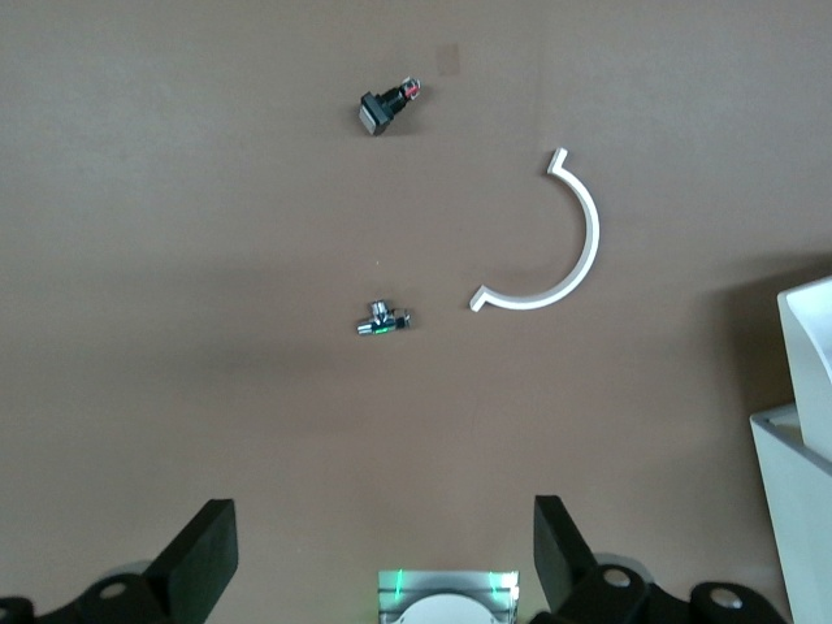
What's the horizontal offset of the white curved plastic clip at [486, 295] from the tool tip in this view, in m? right by 0.084 m
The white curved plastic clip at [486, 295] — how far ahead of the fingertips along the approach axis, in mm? around 406 mm
